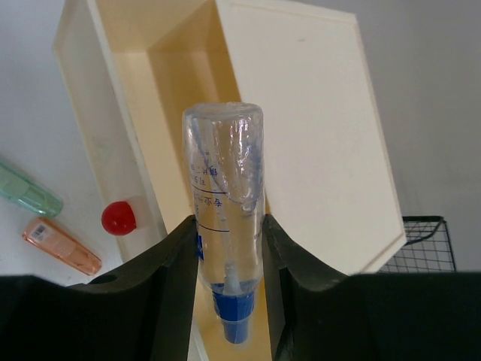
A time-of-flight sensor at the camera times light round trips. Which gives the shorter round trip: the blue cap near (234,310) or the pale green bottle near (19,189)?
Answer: the blue cap
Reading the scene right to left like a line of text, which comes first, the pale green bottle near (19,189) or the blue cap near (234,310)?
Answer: the blue cap
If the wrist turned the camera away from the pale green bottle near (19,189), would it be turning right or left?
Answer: right
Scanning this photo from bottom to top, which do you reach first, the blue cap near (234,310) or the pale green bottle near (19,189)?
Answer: the blue cap
